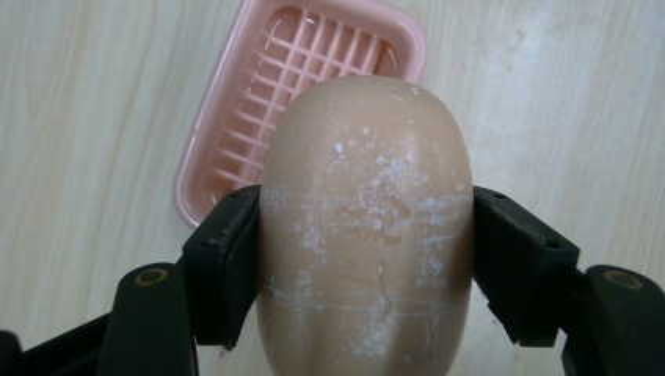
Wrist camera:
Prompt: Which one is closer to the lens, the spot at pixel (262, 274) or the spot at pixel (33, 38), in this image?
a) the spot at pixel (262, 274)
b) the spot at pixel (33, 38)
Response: a) the spot at pixel (262, 274)

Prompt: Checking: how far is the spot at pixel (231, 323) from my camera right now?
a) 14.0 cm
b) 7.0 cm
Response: b) 7.0 cm

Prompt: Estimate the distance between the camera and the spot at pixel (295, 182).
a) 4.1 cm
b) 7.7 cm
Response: b) 7.7 cm

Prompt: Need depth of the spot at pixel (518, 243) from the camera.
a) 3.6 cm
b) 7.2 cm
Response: b) 7.2 cm

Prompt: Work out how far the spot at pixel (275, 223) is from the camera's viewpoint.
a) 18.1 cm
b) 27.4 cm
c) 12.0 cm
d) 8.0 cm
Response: d) 8.0 cm

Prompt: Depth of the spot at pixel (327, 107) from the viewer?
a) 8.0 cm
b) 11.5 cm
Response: a) 8.0 cm

